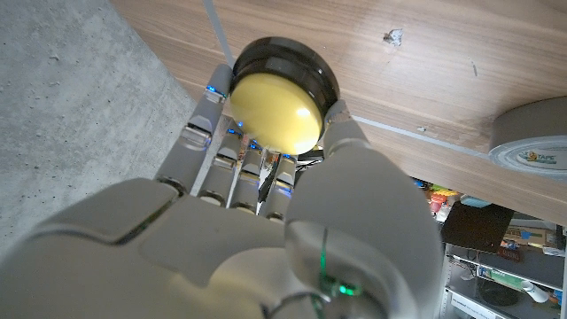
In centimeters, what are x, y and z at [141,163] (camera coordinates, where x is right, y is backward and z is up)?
(-40.0, -56.7, 0.2)

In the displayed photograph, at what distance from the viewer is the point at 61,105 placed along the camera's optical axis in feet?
1.137

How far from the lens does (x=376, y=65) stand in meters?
0.294

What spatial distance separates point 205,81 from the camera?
20.91 inches

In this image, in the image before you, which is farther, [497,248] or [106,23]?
[497,248]

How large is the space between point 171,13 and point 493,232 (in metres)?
1.141

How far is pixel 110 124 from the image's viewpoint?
17.44 inches

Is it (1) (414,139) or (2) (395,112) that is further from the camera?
(1) (414,139)

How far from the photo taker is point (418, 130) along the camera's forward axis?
0.409 meters

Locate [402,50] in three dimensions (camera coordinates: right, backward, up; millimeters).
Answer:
(162, -258, 138)

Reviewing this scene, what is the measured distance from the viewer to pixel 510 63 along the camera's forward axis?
0.228 metres

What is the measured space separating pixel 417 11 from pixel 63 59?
528 millimetres

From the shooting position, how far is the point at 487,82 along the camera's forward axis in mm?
259

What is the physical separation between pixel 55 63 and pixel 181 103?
339 millimetres

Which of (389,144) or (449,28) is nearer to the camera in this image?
(449,28)

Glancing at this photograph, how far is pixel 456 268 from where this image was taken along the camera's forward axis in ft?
6.341

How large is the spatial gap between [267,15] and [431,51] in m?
0.219
